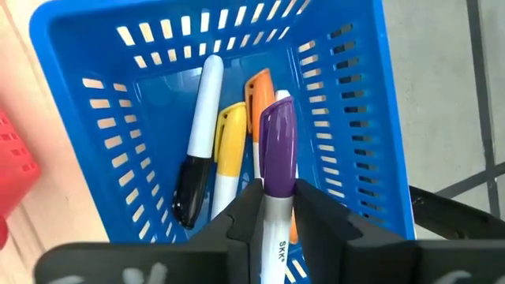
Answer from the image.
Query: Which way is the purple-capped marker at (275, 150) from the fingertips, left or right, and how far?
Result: Left: 0.002 m.
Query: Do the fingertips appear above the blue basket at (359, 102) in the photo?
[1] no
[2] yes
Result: 1
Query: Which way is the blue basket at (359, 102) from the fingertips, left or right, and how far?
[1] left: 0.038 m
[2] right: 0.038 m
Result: 2
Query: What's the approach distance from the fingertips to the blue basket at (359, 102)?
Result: 0.019 m.
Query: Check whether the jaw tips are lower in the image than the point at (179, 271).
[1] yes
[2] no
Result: 2
